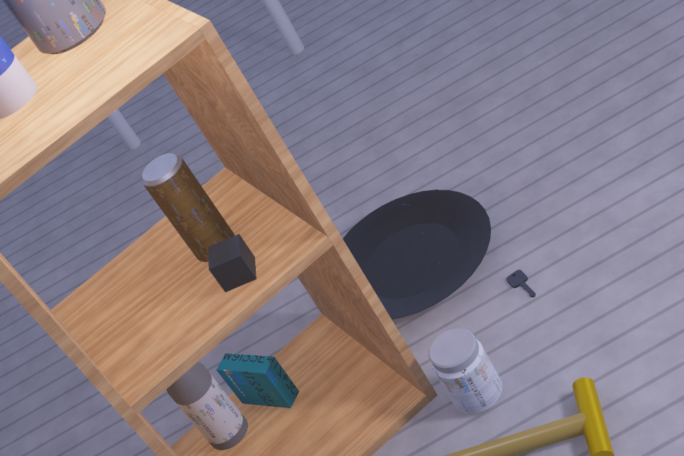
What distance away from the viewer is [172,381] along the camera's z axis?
1.238m

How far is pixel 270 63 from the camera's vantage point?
7.526 ft

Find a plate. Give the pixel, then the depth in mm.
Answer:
(420, 248), 1683 mm

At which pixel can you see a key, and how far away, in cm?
(520,281), 154.6 cm

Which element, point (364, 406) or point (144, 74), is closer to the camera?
point (144, 74)

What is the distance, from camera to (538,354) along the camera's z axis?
56.88 inches

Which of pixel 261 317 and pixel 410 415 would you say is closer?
pixel 410 415

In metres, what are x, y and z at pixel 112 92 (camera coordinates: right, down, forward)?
(-0.219, -0.129, 1.089)

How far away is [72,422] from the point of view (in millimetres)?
1750

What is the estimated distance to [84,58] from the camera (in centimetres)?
117.6

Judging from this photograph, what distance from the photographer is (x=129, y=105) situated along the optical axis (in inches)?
95.65

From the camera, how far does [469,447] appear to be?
1356 mm

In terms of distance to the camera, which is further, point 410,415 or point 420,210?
point 420,210

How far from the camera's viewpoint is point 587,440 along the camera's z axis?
4.245 feet

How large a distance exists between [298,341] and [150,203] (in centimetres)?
59.2

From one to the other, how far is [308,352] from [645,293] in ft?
1.556

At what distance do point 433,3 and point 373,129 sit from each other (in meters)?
0.359

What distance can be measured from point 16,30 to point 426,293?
1.827m

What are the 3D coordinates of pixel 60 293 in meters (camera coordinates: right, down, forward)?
(-0.499, 0.116, 2.021)
